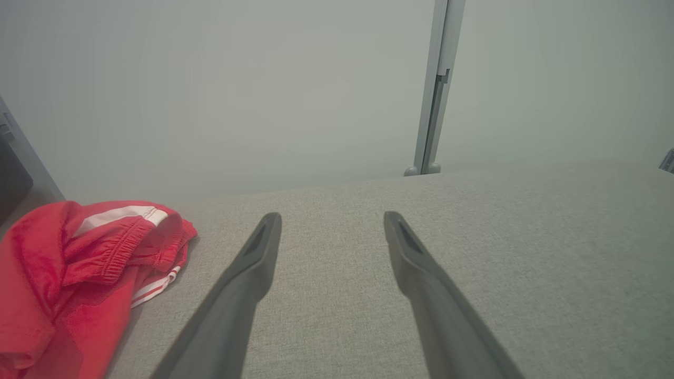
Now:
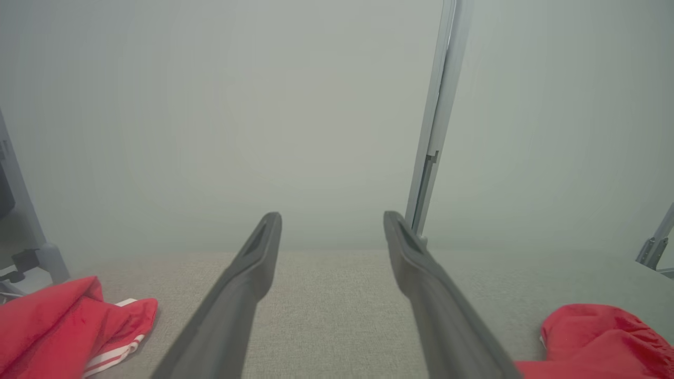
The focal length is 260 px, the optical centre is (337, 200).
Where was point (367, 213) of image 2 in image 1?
[377, 145]
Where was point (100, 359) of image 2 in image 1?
[144, 291]
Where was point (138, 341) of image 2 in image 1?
[175, 271]
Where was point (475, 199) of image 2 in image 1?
[490, 119]
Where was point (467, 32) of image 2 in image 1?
out of view
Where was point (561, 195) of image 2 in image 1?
[582, 107]
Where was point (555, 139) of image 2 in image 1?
[577, 43]
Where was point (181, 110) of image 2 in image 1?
[170, 54]
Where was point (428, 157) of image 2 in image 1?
[439, 77]
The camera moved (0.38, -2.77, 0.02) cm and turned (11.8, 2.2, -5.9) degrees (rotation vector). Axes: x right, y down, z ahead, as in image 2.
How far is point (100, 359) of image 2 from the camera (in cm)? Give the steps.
Same point in image 1: (144, 291)
Lens distortion: too large to triangulate
Estimated depth ≈ 23.3 cm
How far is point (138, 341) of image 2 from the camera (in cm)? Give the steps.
Same point in image 1: (175, 271)
Lens distortion: too large to triangulate
Estimated depth ≈ 24.9 cm
